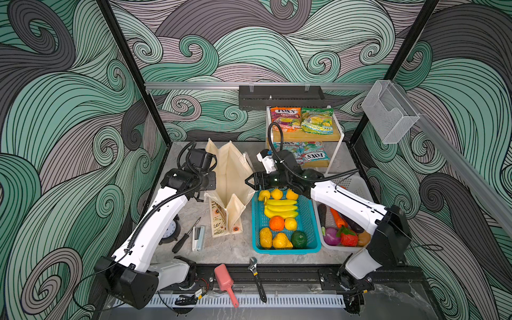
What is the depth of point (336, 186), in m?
0.535
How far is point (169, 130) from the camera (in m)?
1.207
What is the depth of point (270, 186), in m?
0.705
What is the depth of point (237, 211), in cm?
71.7
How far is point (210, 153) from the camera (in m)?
0.588
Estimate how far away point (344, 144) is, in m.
1.230
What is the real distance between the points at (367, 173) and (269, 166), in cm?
74.0
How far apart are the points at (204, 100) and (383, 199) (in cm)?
107.1
